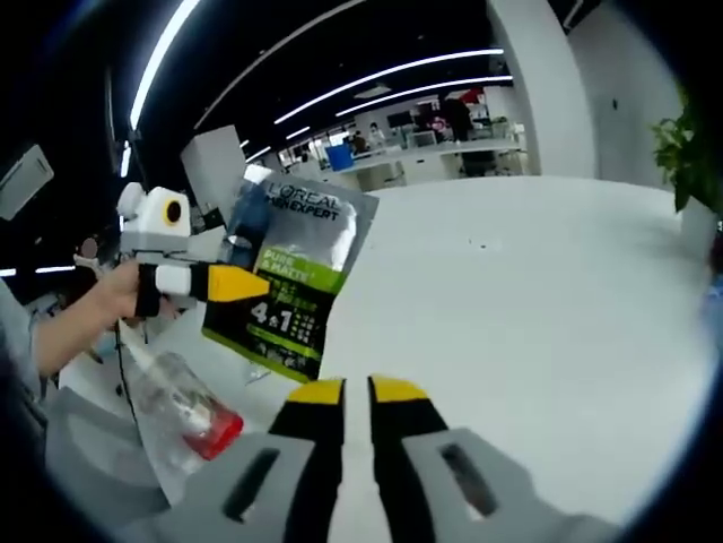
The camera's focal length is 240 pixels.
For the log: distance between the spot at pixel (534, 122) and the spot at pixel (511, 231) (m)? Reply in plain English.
In the real scene, the spot at pixel (534, 122) and the spot at pixel (511, 231) are separated by 2.186 meters, point to point.
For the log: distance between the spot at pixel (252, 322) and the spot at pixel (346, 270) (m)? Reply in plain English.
In the real scene, the spot at pixel (252, 322) and the spot at pixel (346, 270) are separated by 0.087 meters, point to point.
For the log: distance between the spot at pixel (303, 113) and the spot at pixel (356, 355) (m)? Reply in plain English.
In the real scene, the spot at pixel (303, 113) and the spot at pixel (356, 355) are separated by 5.718 meters, point to point.
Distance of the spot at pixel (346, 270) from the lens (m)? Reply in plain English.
The spot at pixel (346, 270) has a depth from the camera of 0.174 meters.
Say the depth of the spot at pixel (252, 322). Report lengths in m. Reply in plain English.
From the viewpoint of this photo, the spot at pixel (252, 322) is 0.173 meters away.
